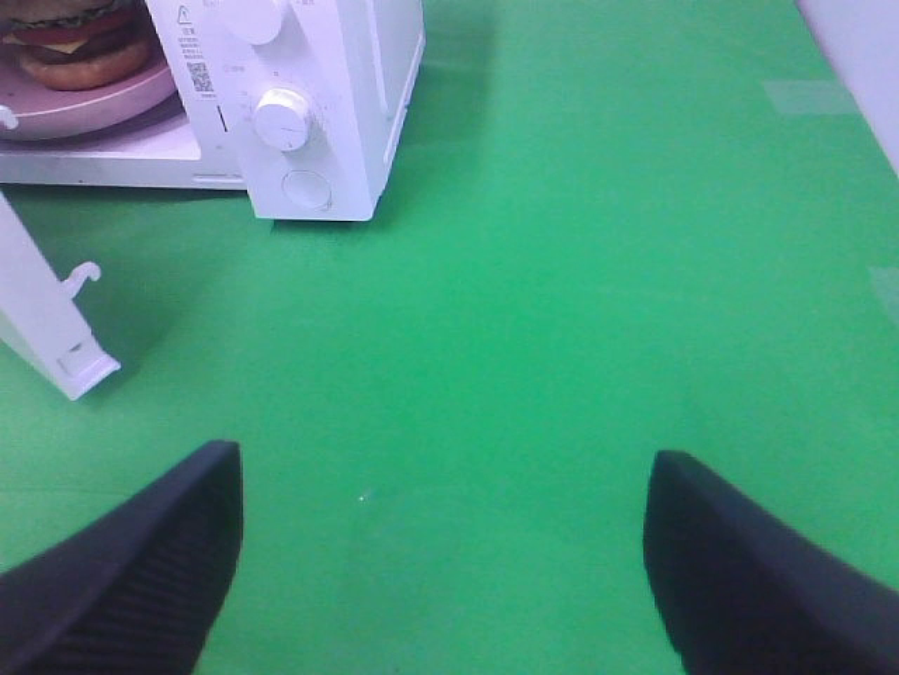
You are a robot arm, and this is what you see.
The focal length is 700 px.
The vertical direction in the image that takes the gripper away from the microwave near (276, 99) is down.
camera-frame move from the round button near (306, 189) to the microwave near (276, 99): 0.01 metres to the left, 0.05 metres up and 0.06 metres back
